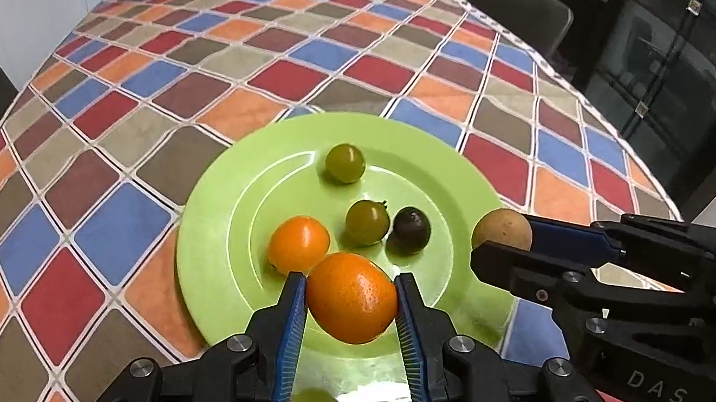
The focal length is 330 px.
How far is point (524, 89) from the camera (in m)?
0.390
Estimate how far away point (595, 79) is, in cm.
107.1
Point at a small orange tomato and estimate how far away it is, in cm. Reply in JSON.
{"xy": [299, 243], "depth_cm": 17.8}
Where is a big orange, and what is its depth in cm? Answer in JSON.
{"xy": [350, 297], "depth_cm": 10.0}
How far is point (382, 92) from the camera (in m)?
0.331
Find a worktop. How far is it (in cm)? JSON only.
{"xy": [299, 80], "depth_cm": 33.0}
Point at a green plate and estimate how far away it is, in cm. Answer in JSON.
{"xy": [224, 219], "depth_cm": 19.8}
